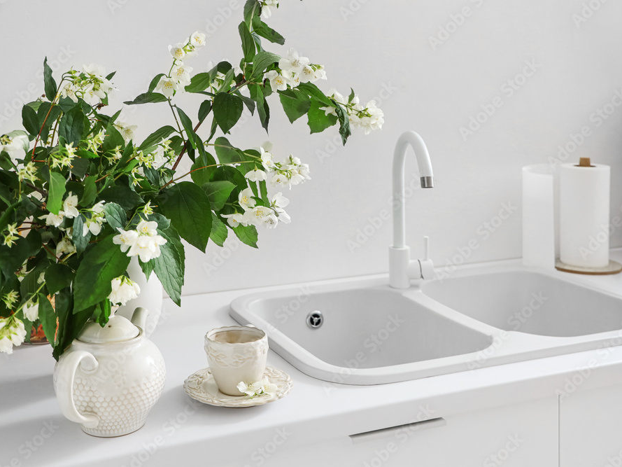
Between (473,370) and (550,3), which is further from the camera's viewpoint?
(550,3)

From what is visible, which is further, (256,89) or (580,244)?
(580,244)

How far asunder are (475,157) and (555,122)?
0.26 m

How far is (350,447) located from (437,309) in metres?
0.48

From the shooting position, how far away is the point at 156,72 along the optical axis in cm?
140

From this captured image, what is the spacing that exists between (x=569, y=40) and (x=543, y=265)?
601 mm

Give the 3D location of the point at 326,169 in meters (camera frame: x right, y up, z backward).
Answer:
(0.04, 0.15, -1.55)

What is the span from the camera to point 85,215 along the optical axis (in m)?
0.75

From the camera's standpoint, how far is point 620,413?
3.56 ft

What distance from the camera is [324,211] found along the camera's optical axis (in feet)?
5.12

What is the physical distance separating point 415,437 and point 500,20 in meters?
1.13

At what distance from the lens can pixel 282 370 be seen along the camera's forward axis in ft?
3.46

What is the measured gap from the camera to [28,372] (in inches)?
42.3

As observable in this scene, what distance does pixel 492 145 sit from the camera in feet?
5.54

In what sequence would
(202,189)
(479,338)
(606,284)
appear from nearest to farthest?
(202,189) < (479,338) < (606,284)

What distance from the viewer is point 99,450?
2.66 feet

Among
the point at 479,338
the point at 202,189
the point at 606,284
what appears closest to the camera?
the point at 202,189

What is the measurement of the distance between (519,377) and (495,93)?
0.90 meters

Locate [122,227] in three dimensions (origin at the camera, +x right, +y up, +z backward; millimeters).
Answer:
(-214, 7, -737)

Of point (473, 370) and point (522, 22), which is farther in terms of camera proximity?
point (522, 22)

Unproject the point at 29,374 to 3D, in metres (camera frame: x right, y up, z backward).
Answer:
(-0.46, -0.23, -1.06)

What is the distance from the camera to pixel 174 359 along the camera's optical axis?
3.66 ft

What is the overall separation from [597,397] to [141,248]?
78 cm
